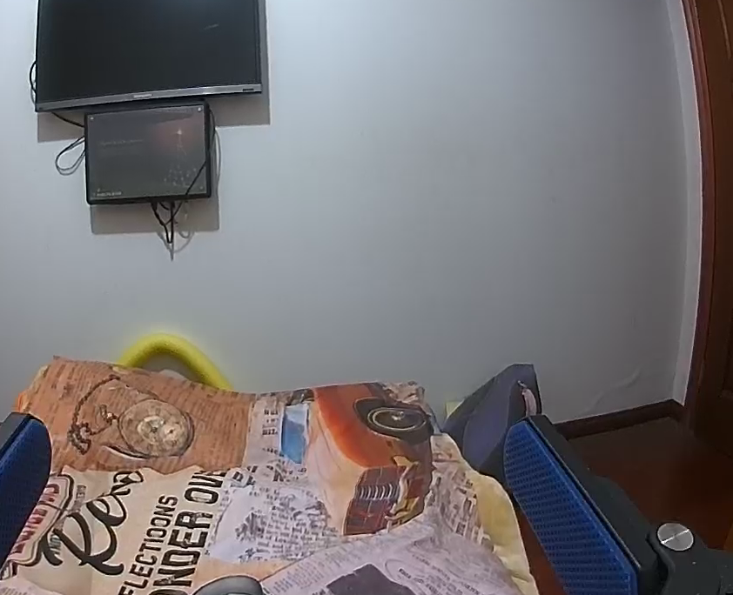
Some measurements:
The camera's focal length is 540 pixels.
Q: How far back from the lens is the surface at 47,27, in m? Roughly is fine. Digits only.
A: 1.32
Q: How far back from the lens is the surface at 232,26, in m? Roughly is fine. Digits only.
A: 1.46
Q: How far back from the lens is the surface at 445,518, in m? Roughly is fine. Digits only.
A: 0.66
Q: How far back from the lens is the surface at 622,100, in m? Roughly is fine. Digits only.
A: 1.84
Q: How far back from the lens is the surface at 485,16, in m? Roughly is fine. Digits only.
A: 1.68
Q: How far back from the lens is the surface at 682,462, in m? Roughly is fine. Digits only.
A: 1.76
